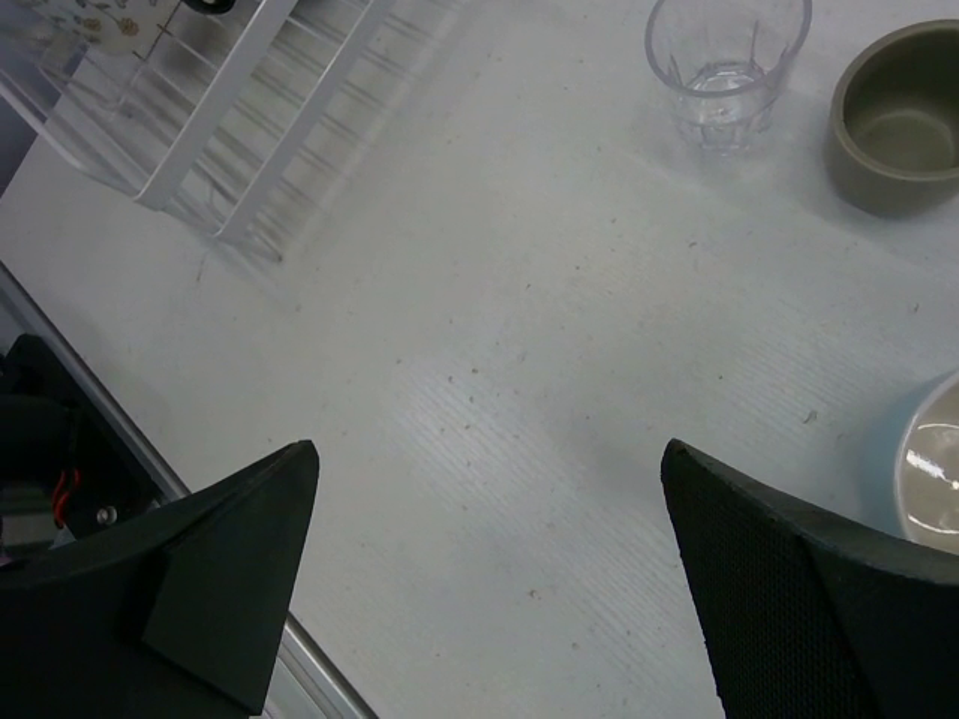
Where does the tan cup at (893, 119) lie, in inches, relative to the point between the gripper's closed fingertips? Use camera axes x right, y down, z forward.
(7.3, -5.2, 4.6)
